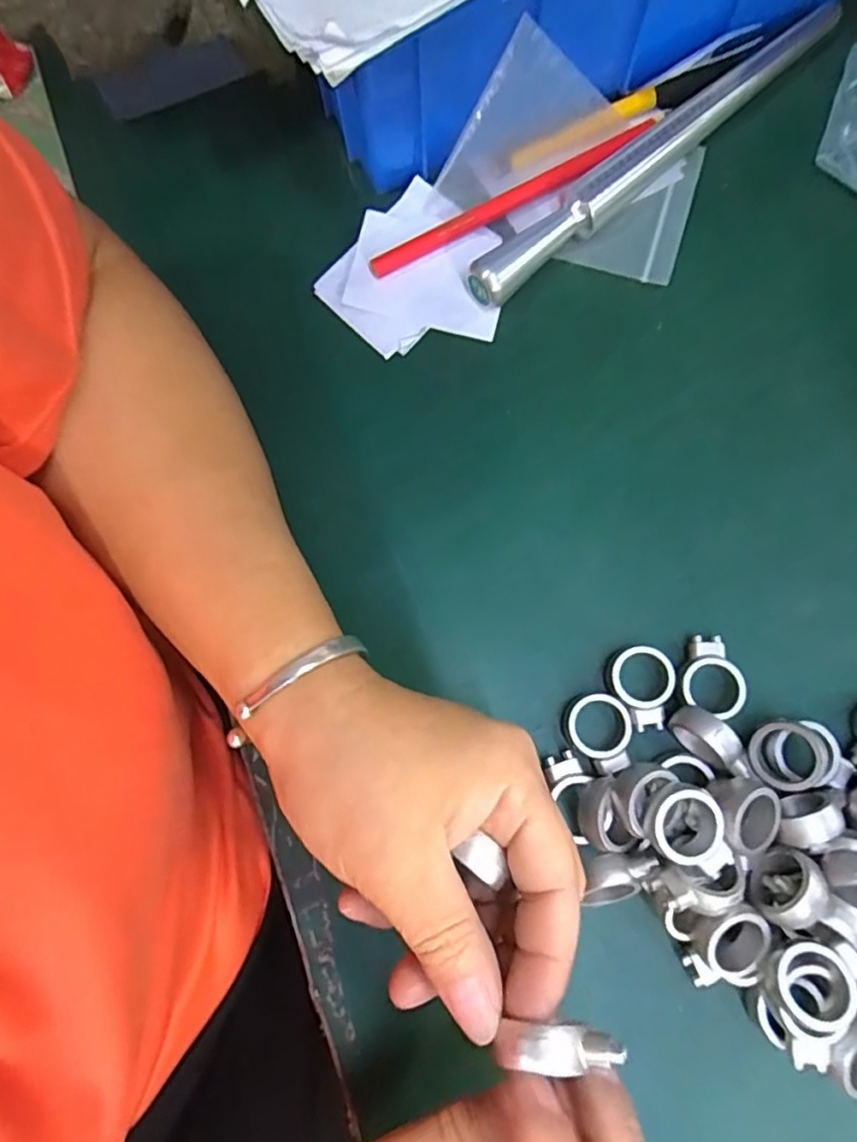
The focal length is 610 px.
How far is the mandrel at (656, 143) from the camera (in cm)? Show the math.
Endpoints: (473, 295), (839, 5)
Physical size ≈ 22.5 cm
Apparent size = √((839 − 473)² + (295 − 5)²) = 467 px
Distance from the camera = focal length × physical size ÷ apparent size = 610 × 22.5 ÷ 467 = 29.4 cm
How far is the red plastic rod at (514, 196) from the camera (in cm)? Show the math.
Endpoints: (371, 271), (655, 124)
Physical size ≈ 15.2 cm
Apparent size = √((655 − 371)² + (271 − 124)²) = 320 px
Distance from the camera = focal length × physical size ÷ apparent size = 610 × 15.2 ÷ 320 = 29.0 cm
